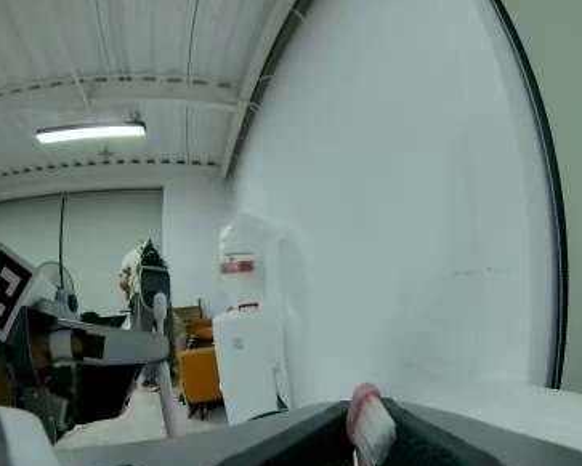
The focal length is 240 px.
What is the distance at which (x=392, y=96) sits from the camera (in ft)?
1.912

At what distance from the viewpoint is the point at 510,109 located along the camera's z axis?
287mm

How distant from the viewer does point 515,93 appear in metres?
0.308

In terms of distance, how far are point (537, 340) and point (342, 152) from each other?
76.1 cm

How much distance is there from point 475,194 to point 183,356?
75.99 inches

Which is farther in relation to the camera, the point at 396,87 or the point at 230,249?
the point at 230,249

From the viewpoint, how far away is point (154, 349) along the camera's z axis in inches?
7.90

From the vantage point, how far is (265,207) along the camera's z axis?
70.85 inches

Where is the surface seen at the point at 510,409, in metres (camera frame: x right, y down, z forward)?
(0.309, 0.255, 0.196)

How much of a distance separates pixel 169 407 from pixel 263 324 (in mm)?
1079

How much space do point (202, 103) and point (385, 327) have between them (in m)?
2.610

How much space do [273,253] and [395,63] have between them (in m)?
1.144

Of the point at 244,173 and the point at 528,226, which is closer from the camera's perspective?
the point at 528,226

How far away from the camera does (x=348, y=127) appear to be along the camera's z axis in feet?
2.569

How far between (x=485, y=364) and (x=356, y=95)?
83.5cm

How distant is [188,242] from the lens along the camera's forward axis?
384.1 centimetres

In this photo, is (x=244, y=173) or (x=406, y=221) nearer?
(x=406, y=221)

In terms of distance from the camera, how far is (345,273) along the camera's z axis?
75.5 centimetres

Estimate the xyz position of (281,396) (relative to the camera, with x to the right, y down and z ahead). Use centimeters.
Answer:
(-12.7, 112.4, 149.7)

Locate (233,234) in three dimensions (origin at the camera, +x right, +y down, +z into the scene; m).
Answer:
(-0.300, 0.005, 1.315)

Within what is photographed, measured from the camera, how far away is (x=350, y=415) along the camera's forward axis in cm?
8.5

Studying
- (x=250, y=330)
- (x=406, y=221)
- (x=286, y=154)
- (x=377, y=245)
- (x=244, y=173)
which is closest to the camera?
(x=406, y=221)

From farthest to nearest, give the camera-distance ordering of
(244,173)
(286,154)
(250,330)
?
(244,173) → (286,154) → (250,330)
